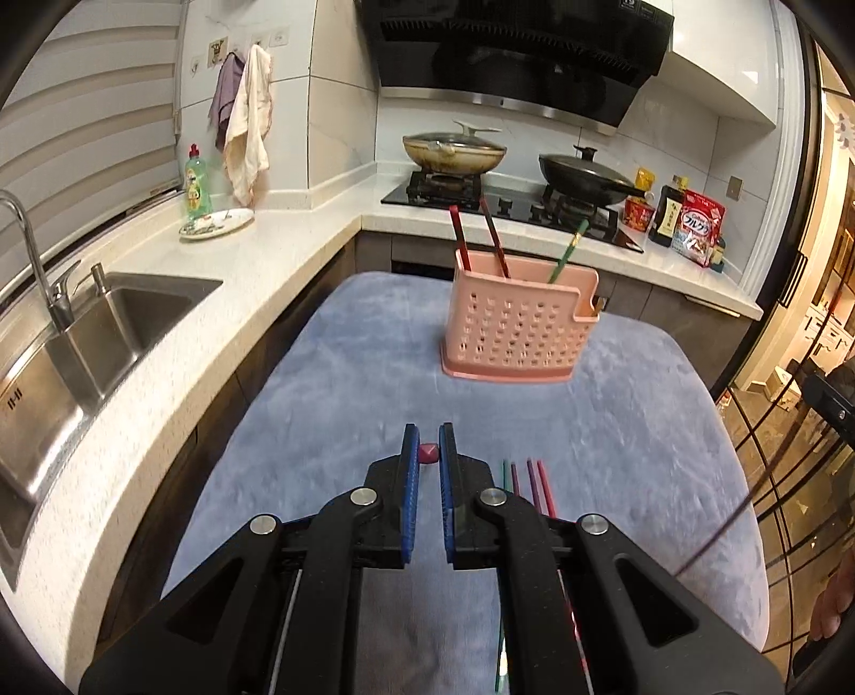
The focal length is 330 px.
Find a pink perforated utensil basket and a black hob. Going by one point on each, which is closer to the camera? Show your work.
Pink perforated utensil basket: at (521, 329), depth ≈ 37.0 cm
Black hob: at (553, 208), depth ≈ 90.9 cm
Depths: 37.0 < 90.9
Closer: pink perforated utensil basket
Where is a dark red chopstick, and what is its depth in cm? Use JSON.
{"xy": [461, 245], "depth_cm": 31.1}
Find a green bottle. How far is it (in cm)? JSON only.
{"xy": [194, 170], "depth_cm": 63.9}
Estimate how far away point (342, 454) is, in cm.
31.3
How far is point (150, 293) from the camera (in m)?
0.441
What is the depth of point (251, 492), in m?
0.263
